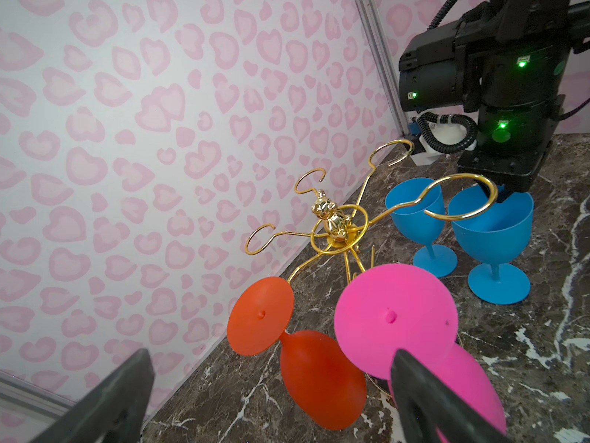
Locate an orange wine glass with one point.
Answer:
(323, 379)

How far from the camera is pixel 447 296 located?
159mm

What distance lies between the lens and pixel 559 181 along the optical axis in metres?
0.512

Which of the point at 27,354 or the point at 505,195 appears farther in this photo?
the point at 27,354

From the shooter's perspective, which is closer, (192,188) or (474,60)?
(474,60)

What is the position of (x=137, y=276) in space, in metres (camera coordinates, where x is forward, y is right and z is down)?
(0.555, -0.377, 0.123)

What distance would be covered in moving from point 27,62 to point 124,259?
0.383 metres

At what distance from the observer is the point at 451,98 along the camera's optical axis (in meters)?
0.274

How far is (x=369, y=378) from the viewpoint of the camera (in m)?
0.421

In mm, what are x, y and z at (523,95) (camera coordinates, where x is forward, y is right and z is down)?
(245, 203, -106)

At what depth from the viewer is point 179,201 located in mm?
572

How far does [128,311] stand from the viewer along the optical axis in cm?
56.0

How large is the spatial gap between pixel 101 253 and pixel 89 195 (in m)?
0.122

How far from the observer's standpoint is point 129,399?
0.074 m

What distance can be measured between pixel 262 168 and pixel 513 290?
0.548m

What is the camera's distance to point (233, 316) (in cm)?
24.8

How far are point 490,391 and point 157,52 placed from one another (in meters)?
0.698

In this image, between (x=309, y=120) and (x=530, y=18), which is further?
(x=309, y=120)
